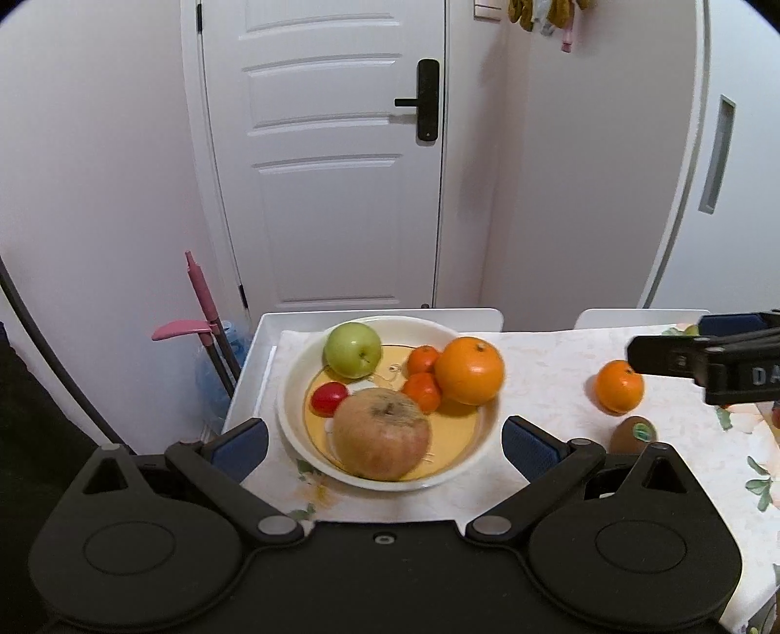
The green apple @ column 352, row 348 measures 6cm across.
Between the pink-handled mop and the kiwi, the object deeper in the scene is the pink-handled mop.
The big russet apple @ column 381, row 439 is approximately 7cm in width.
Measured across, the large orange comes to 6cm.
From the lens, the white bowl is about 32cm away.
